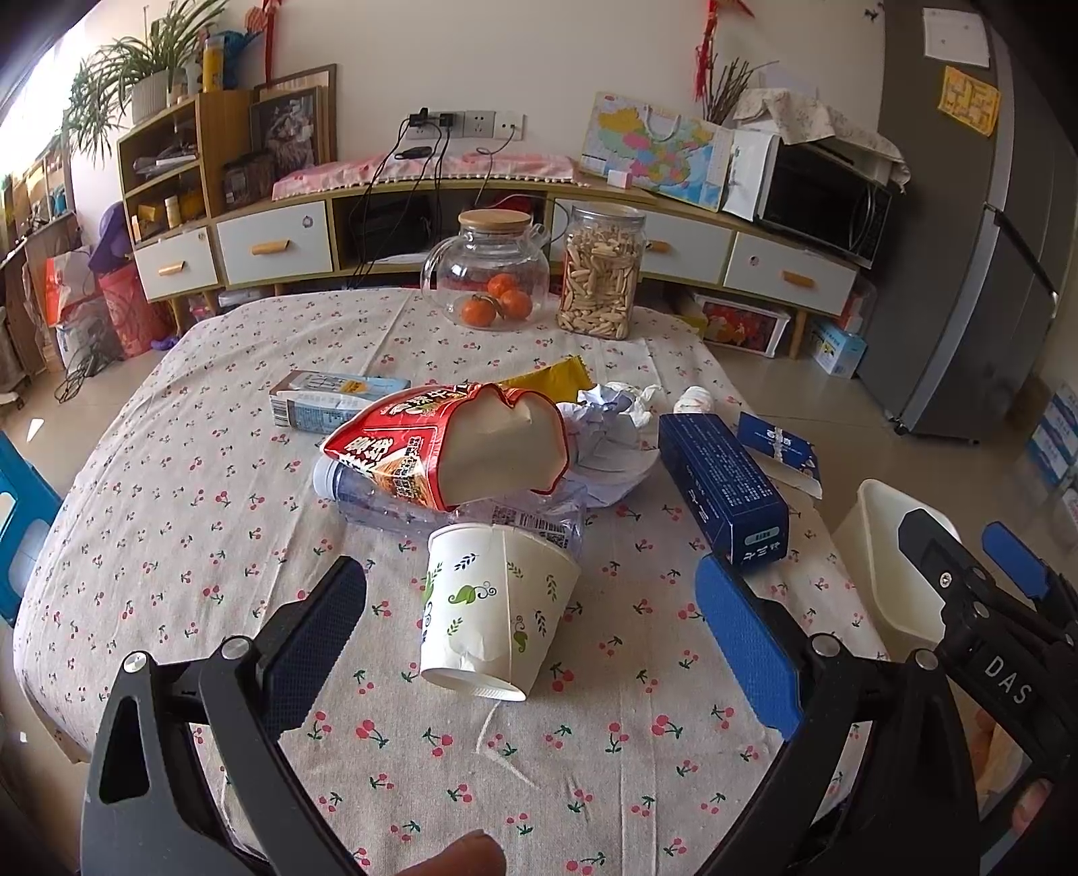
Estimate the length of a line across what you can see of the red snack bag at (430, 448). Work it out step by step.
Real size ≈ 12.5 cm
Endpoints: (338, 460), (564, 432)
Size in pixels = √((564 - 338)² + (460 - 432)²) = 228 px
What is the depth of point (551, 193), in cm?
84.2
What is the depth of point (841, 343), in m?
1.08
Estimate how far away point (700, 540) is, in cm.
27.5
